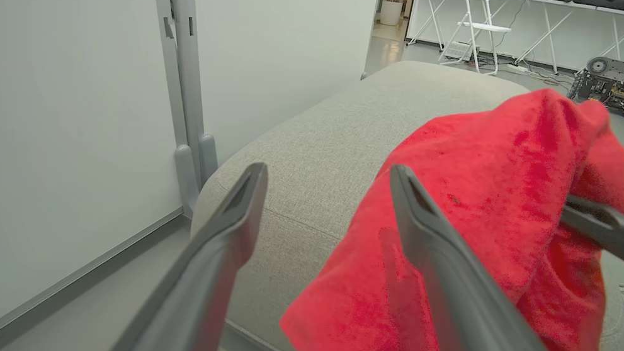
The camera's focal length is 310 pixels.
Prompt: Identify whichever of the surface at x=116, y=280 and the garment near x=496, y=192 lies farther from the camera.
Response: surface at x=116, y=280

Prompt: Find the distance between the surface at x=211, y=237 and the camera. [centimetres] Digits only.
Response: 7.8

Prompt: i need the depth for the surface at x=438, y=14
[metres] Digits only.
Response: 3.781

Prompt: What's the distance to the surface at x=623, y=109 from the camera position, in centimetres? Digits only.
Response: 236.3

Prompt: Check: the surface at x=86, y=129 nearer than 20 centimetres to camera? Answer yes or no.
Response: No.

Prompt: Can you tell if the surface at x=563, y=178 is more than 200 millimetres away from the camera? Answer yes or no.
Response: No.

